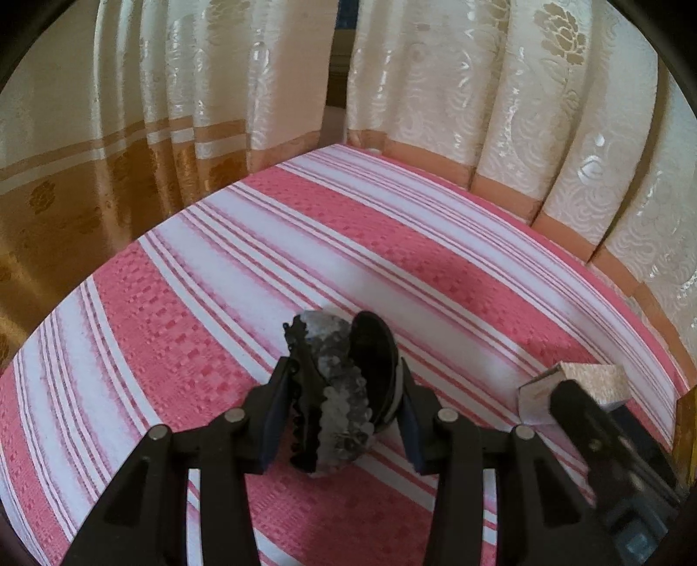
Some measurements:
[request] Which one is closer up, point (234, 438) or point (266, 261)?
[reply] Point (234, 438)
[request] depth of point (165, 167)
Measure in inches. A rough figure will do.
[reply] Approximately 22 inches
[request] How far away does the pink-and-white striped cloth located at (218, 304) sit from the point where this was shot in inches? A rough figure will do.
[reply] Approximately 6 inches
